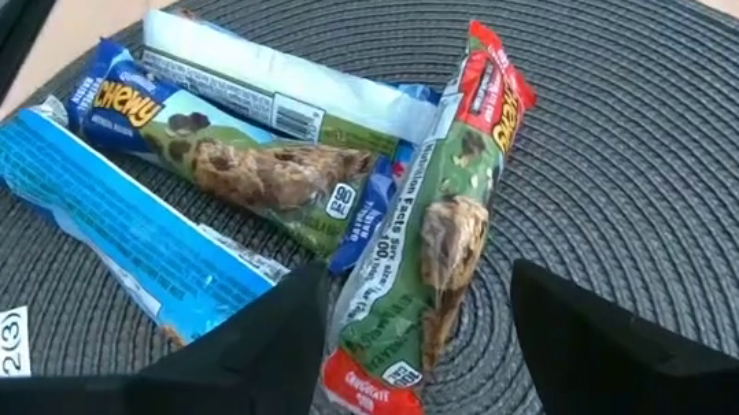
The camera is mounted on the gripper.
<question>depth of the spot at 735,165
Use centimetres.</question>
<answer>That's 15.4 cm.</answer>
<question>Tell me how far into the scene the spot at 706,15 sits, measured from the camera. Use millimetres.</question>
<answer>About 188 mm from the camera.</answer>
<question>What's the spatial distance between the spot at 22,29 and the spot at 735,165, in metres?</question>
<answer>It comes to 0.317 m.</answer>
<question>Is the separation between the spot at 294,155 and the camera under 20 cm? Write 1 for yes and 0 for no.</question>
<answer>1</answer>
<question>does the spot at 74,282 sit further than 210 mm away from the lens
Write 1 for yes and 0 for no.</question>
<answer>0</answer>
